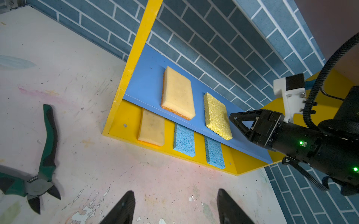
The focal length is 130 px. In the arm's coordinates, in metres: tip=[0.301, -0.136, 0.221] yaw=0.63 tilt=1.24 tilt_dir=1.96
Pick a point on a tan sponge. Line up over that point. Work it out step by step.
Tan sponge: pixel (152, 127)
Where the gripper would land: (105, 219)
Gap right in the picture ≈ 0.048 m
Gap up in the picture ≈ 0.190 m
Picture right, in the arm's axes = (cos(yaw), sin(yaw)) = (cos(0.63), sin(0.63)) = (0.808, 0.589)
Picture up, in the arm's axes = (-sin(yaw), cos(yaw)) = (-0.589, 0.808)
Move = gap right × picture right + gap up × picture up = 0.048 × (0.808, 0.589) + 0.190 × (-0.589, 0.808) = (-0.073, 0.182) m
New position = tip + move = (0.301, -0.136) + (-0.073, 0.182) = (0.228, 0.046) m
Distance to move = √((-0.073)² + 0.182²) = 0.196 m
Already lined up (within 0.02 m)? 0.196 ≥ 0.02, so no
